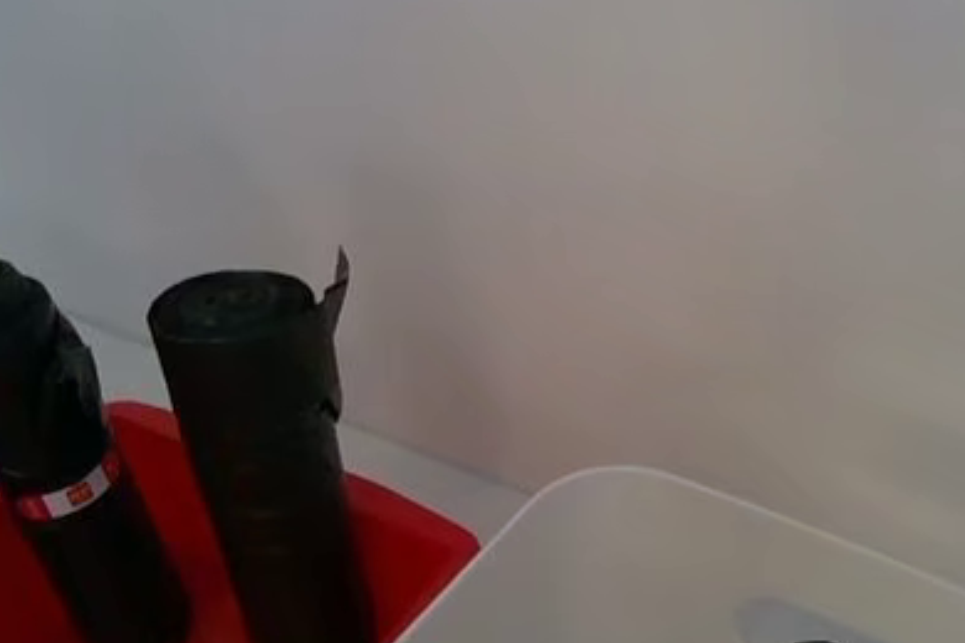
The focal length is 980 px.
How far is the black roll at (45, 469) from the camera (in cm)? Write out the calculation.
Actual span ≈ 3.8 cm
Opposite edges: (4, 493), (109, 434)
Apparent span = √((109 - 4)² + (493 - 434)²) = 120 px
Depth = focal length × actual span / apparent span = 980 × 3.8 / 120 = 31.0 cm
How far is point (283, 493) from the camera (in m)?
0.300
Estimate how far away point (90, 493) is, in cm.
32.1
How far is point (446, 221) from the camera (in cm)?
38.0
